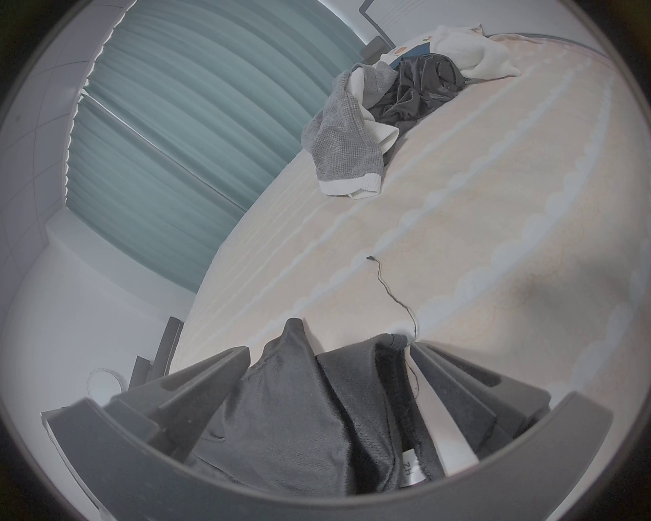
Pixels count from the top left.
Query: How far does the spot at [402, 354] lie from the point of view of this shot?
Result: 9.4 cm.
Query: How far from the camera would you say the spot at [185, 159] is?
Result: 114.5 cm.
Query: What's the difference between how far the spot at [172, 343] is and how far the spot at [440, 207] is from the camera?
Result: 141.8 cm.
